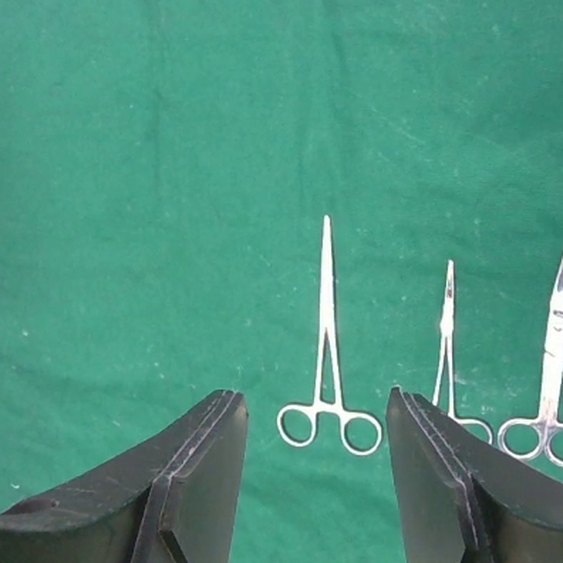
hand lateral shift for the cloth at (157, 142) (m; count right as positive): -0.10
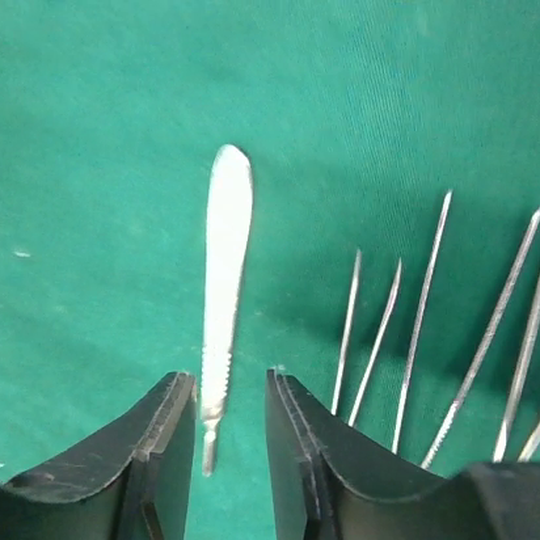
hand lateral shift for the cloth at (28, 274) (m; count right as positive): -0.08
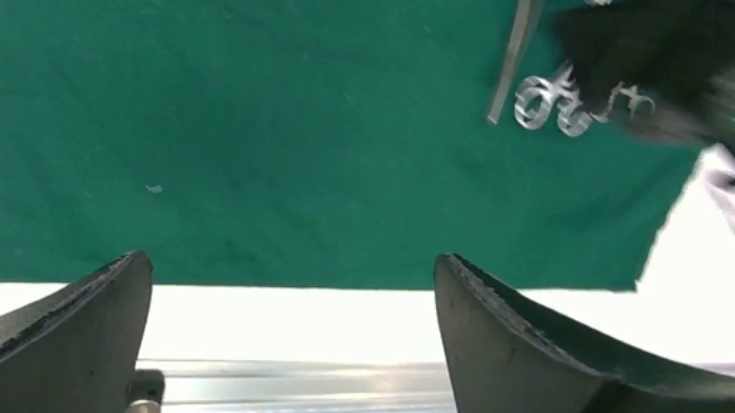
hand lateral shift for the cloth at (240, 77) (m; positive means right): -0.04
